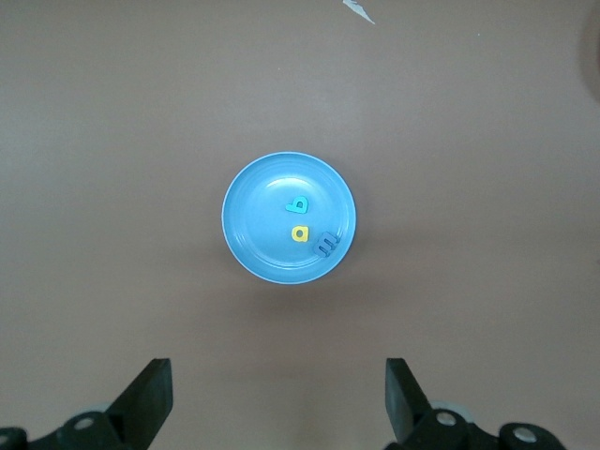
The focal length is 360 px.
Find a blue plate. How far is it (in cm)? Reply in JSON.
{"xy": [288, 217], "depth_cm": 55.3}
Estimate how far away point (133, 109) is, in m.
0.537
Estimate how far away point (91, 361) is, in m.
0.609
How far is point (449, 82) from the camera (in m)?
0.519
